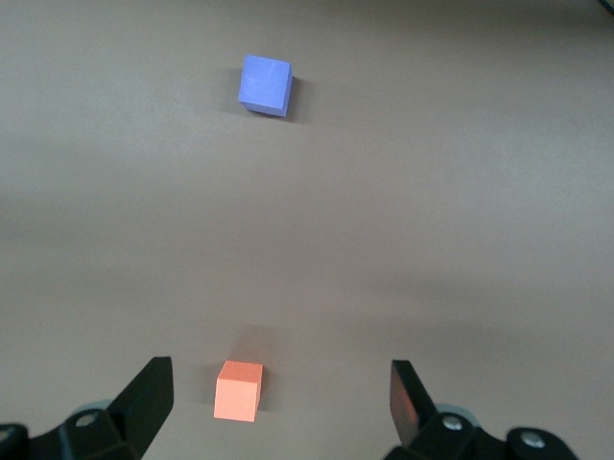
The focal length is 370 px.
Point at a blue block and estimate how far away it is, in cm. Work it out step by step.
Position in the image: (267, 77)
Edge pixels: (261, 112), (270, 58)
Apparent size = √((270 − 261)² + (112 − 58)²) = 55 px
Actual size ≈ 7.0 cm
Distance from the camera = focal length × actual size / apparent size = 370 × 7.0 / 55 = 47.1 cm
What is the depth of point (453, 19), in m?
0.531
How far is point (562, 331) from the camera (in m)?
0.593
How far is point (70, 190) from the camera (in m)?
0.564
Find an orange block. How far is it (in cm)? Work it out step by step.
Position in the image: (240, 379)
Edge pixels: (216, 388), (259, 393)
Apparent size = √((259 − 216)² + (393 − 388)²) = 43 px
Actual size ≈ 6.5 cm
Distance from the camera = focal length × actual size / apparent size = 370 × 6.5 / 43 = 55.9 cm
